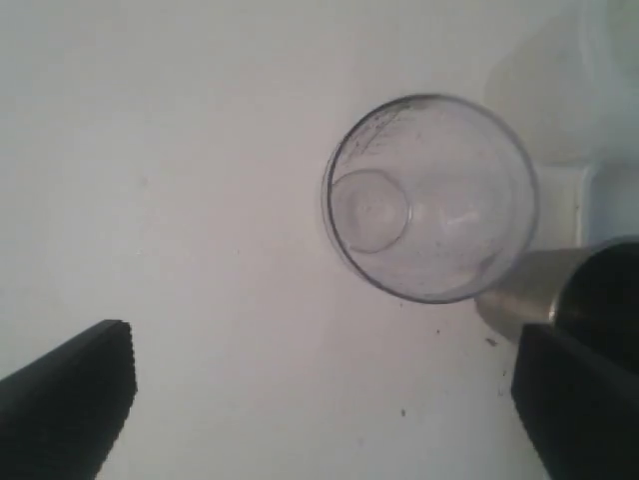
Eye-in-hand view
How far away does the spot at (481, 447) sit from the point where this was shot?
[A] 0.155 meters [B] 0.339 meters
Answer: B
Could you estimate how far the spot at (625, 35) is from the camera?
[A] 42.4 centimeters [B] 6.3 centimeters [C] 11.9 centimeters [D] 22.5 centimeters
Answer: D
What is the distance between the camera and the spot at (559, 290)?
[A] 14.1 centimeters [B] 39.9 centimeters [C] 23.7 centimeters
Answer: C
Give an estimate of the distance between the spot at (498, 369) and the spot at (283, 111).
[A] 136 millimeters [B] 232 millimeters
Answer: B
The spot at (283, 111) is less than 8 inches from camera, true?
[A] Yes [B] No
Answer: B
